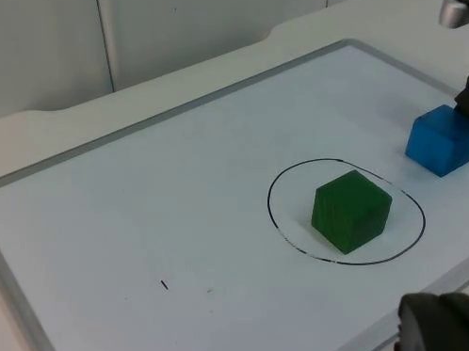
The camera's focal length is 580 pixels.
> To make the circle bump the blue cube seen at column 444, row 137 by a sideways shove, should the shove go leftward or rightward, as the camera sees it?
Rightward.
> If a cover slid in from the right edge of the image, would the green cube seen at column 350, row 213 be hidden after or before the blue cube seen at column 444, row 137?
After.
